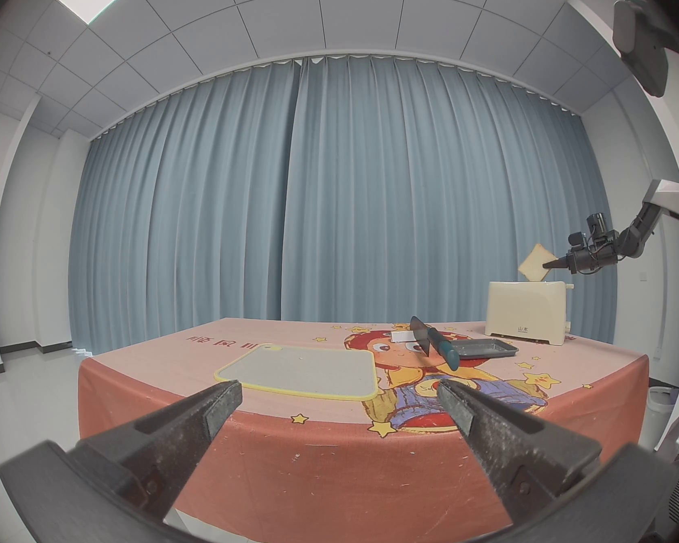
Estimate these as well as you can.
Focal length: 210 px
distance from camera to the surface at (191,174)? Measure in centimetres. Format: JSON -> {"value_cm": 132.9}
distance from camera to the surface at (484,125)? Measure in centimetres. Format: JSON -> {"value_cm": 129.7}
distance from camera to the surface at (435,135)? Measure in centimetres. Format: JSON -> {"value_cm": 129.6}
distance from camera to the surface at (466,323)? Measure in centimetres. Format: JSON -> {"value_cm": 72.1}
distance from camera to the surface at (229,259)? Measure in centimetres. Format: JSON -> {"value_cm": 129.2}
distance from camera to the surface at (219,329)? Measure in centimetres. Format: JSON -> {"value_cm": 58.8}
